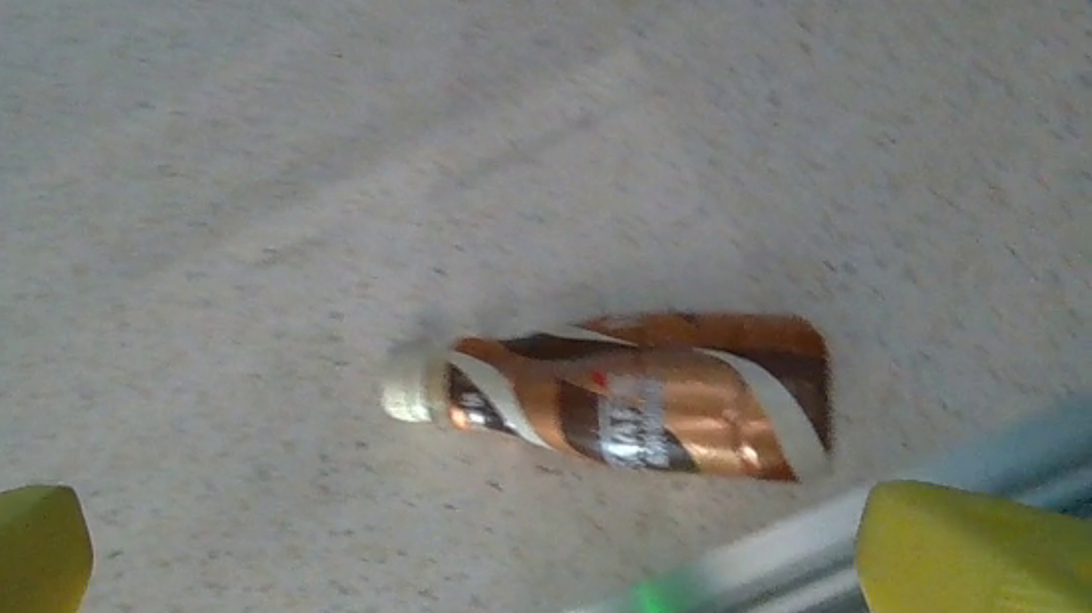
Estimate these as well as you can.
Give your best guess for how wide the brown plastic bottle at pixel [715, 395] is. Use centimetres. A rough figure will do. 5 cm
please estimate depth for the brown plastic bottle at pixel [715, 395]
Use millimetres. 260 mm
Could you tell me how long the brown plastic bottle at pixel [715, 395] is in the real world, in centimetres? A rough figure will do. 16 cm
